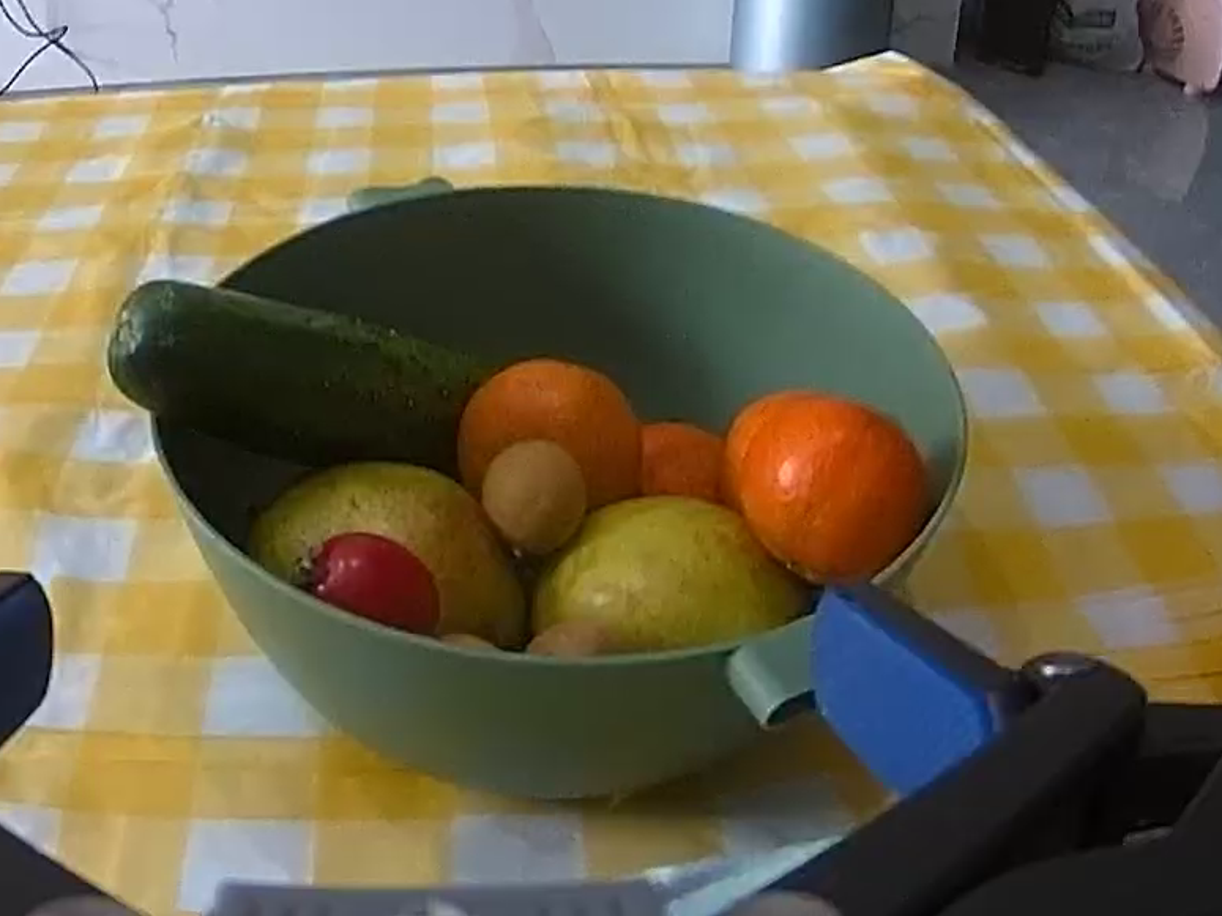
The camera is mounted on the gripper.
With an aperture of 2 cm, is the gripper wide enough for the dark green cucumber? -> No.
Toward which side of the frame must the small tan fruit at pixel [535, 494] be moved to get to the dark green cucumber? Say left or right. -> left
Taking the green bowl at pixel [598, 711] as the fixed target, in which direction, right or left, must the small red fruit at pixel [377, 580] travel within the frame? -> right
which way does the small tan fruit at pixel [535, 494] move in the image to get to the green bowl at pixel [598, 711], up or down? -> down
